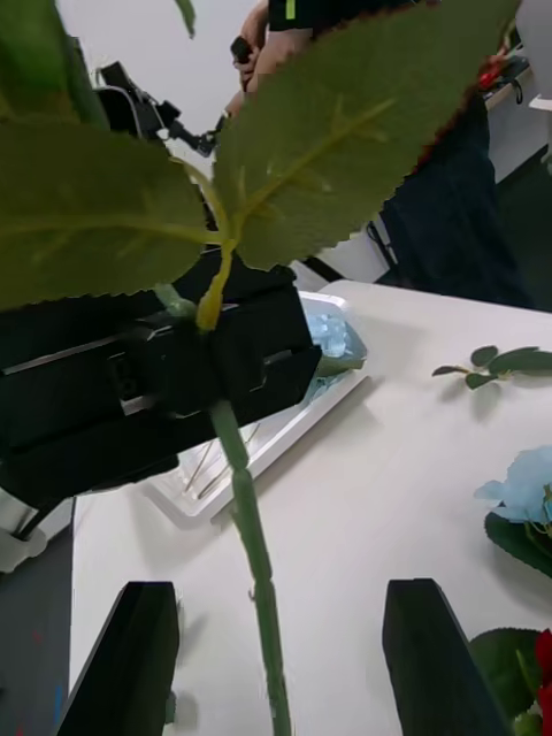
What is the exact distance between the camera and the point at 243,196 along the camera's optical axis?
0.08m

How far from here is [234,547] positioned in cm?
54.5

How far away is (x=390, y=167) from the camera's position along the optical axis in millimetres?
82

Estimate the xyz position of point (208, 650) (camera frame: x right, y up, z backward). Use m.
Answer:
(-0.062, -0.284, -0.453)

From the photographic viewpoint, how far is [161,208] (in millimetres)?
72

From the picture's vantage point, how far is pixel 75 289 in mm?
71

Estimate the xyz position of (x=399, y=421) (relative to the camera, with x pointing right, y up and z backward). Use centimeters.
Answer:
(15.9, -6.4, -55.6)

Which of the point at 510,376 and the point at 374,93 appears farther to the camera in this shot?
the point at 510,376

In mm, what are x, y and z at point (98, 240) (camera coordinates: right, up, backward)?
(-26, 20, -68)

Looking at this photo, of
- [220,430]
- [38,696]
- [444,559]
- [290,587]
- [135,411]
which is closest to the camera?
[220,430]

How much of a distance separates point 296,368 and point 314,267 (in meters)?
1.17

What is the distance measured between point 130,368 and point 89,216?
3.17 inches

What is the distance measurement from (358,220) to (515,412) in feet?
1.49

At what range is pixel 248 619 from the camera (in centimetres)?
45.4

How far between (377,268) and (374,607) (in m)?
2.43

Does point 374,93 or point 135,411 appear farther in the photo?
point 135,411

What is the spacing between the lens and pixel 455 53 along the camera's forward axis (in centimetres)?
6.6

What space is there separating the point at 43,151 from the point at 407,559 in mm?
434

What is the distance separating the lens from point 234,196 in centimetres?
8.3

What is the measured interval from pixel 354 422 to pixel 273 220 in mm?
534

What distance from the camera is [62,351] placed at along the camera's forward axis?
0.14m

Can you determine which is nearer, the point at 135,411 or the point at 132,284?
the point at 132,284

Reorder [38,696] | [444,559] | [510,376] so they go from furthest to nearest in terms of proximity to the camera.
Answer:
1. [38,696]
2. [510,376]
3. [444,559]
